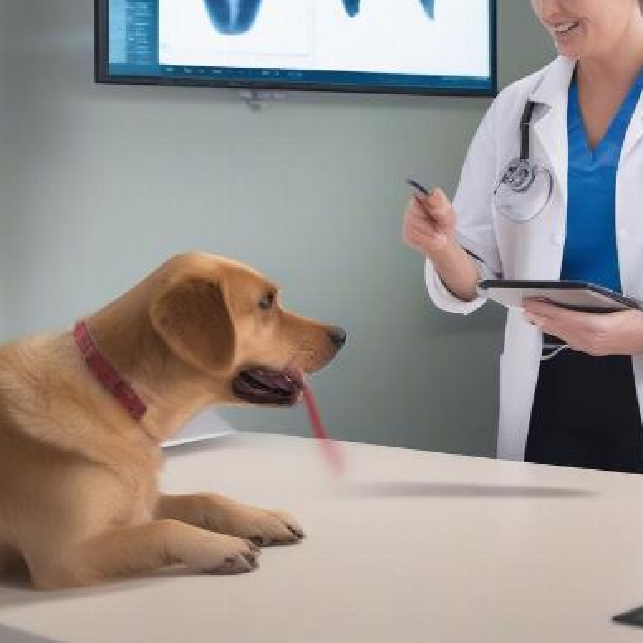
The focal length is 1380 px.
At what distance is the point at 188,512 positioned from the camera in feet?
4.83

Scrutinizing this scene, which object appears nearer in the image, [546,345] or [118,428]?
[118,428]

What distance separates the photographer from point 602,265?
87.5 inches

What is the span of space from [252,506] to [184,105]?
1721 mm

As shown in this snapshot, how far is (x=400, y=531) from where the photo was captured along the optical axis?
4.82 ft

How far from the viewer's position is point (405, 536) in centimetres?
145

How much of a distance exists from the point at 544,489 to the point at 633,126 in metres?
0.76

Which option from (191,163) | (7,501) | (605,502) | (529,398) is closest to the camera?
(7,501)

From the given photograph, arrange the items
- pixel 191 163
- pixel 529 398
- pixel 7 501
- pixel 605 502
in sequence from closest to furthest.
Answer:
pixel 7 501, pixel 605 502, pixel 529 398, pixel 191 163

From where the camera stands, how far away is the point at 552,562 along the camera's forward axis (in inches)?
52.1

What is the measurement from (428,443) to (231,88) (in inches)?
45.9

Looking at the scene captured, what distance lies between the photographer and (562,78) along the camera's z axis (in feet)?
7.69

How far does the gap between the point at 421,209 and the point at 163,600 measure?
42.4 inches

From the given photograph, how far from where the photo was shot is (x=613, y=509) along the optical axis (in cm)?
155

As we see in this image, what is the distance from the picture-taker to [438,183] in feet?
12.1

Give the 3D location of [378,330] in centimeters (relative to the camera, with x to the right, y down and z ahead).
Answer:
(15, 2, 357)

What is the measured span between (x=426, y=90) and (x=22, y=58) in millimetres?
971

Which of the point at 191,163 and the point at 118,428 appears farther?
the point at 191,163

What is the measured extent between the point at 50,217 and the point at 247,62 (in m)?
0.55

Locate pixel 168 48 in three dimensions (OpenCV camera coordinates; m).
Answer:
(-0.32, -0.57, 2.87)

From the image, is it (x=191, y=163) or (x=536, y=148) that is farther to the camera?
(x=191, y=163)

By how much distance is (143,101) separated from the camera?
3.06 meters

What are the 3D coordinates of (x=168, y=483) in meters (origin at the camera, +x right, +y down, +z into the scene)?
(-0.20, 0.21, 1.79)
